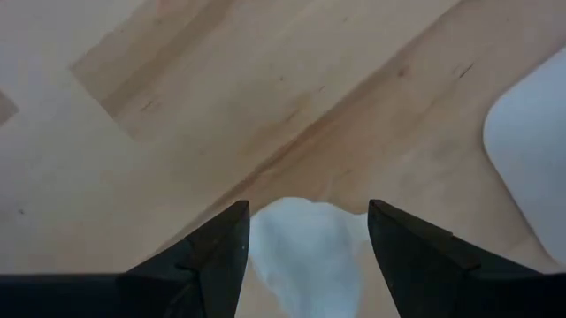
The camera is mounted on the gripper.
Operator: In this picture, how far from the camera is the whitish garlic bulb near (x=304, y=264)? A rough figure will do.
Robot: The whitish garlic bulb near (x=304, y=264) sits about 0.16 m away.
Operator: Depth of the point at (x=500, y=170) from the viewer? A rough figure will do.
Robot: 0.17 m.
Operator: In this photo, does the point at (x=156, y=100) lie less than 0.09 m from the point the shot was taken from?
Robot: No
Operator: Along the viewing direction, how far away is the point at (x=476, y=112)? A rough figure will do.
Robot: I'd say 0.16 m.
